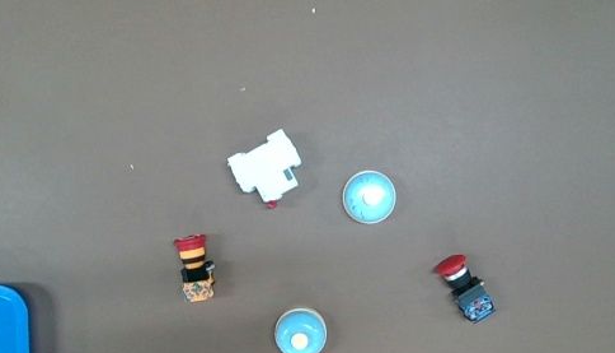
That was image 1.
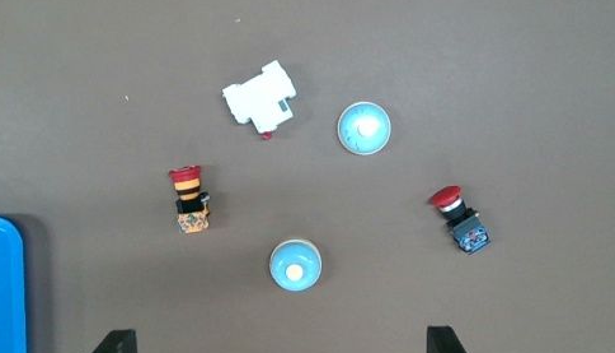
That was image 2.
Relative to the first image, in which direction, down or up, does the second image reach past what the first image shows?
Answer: Down.
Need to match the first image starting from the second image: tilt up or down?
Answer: Up.
